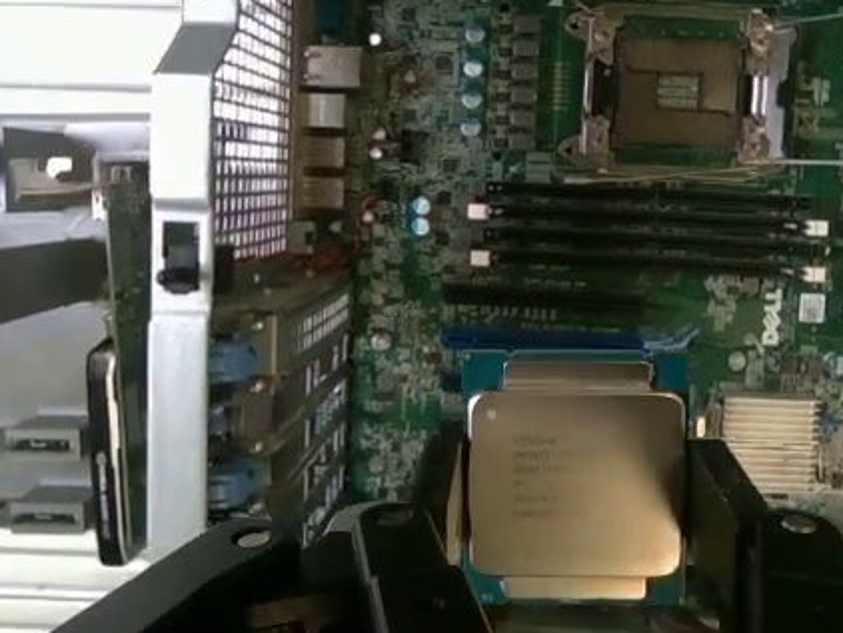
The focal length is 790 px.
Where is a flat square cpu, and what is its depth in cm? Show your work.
Position in the image: (578, 490)
Edges: (576, 394), (576, 578)
Apparent size = 578 - 394 = 184 px
Real size ≈ 3.2 cm
Distance = focal length * real size / apparent size = 790 * 3.2 / 184 = 13.7 cm
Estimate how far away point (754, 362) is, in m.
0.363
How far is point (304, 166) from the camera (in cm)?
34.2
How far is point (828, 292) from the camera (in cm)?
36.0
